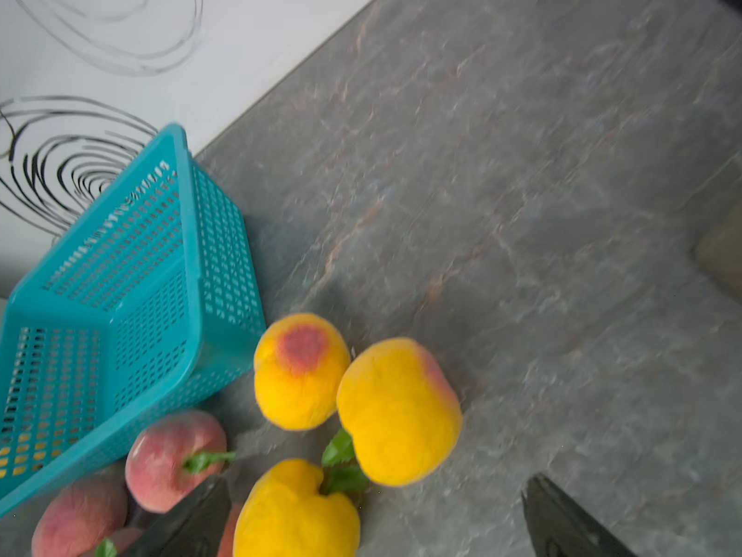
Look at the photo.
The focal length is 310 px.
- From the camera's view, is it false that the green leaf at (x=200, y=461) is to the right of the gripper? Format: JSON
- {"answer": "yes"}
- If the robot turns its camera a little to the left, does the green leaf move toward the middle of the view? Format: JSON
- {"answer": "yes"}
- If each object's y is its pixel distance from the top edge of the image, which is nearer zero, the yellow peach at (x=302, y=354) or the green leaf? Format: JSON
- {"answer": "the yellow peach"}
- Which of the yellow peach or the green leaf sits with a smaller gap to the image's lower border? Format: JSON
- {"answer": "the green leaf"}
